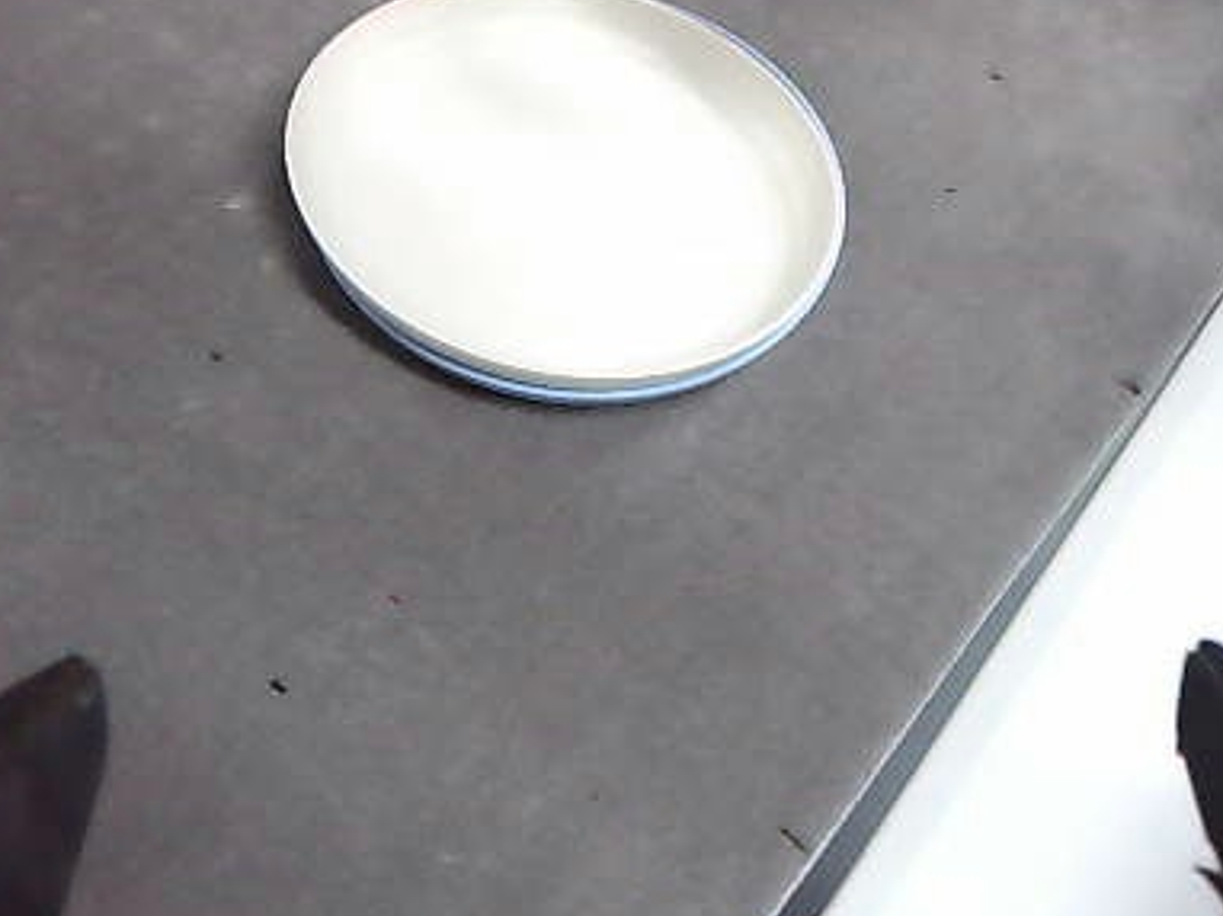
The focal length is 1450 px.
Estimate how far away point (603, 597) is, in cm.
46.2
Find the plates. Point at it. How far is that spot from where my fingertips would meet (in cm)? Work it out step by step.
Where the fingertips would meet: at (660, 690), depth: about 12.3 cm
Plates: at (565, 184), depth: about 54.8 cm
Ahead = object depth - fingertip depth = 54.8 - 12.3 = 42.5 cm
Right of the fingertips: about -3.3 cm
Down from the fingertips: about -8.9 cm
Distance = sqrt(ahead^2 + right^2 + down^2) = sqrt(42.5^2 + (-3.3)^2 + (-8.9)^2) = 43.5 cm
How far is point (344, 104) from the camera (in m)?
0.536
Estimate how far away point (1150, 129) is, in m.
0.622
